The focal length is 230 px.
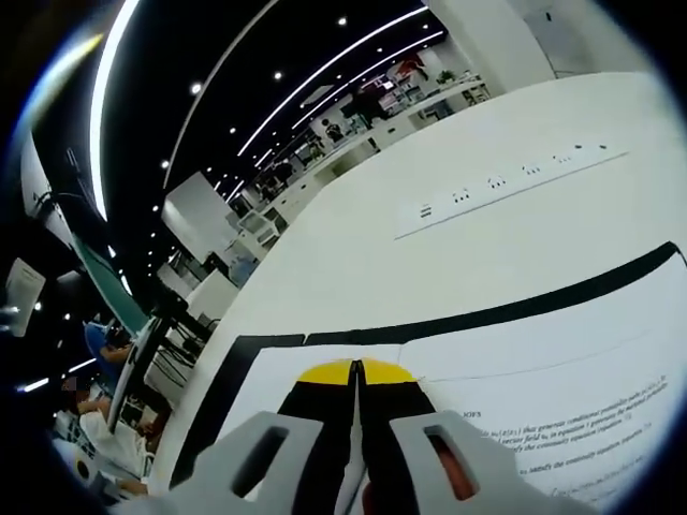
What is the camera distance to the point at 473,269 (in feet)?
0.45

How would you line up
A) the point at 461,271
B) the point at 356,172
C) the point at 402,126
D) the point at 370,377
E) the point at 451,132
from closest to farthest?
the point at 370,377 < the point at 461,271 < the point at 451,132 < the point at 356,172 < the point at 402,126

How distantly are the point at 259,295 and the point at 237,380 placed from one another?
19.5 cm

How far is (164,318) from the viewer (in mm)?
366

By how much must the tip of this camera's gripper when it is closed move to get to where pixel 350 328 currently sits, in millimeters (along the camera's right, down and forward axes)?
(-5, -9, 49)

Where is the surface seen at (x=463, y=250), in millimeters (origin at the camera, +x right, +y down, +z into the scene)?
(84, -9, 157)

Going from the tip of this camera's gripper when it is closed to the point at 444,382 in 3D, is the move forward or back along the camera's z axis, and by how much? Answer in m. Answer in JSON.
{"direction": "back", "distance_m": 0.038}

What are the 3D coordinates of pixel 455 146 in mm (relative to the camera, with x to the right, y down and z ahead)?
(184, -205, 333)

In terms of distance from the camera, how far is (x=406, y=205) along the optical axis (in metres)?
0.28

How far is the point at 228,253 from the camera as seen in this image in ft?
12.61

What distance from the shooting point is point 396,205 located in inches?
11.68

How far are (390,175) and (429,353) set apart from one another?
39.7cm

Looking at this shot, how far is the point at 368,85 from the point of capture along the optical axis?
3.59m

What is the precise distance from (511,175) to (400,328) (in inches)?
7.41

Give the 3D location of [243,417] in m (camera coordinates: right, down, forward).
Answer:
(-0.102, 0.146, 0.158)

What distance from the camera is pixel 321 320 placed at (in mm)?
208

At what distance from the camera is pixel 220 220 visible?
154.88 inches

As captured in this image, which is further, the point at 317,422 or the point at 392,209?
the point at 392,209

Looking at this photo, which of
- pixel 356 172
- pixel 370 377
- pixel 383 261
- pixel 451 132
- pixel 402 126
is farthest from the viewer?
pixel 402 126

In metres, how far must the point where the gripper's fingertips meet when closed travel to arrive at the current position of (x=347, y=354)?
0.02

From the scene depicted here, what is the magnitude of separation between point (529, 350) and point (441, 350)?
0.05 metres

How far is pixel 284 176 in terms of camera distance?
4534mm

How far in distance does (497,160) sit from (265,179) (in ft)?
17.10

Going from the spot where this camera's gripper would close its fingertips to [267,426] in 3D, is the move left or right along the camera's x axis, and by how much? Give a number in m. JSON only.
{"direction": "left", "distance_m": 0.028}

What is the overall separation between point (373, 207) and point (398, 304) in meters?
0.22

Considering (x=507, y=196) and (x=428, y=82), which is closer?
(x=507, y=196)

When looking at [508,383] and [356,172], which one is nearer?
[508,383]
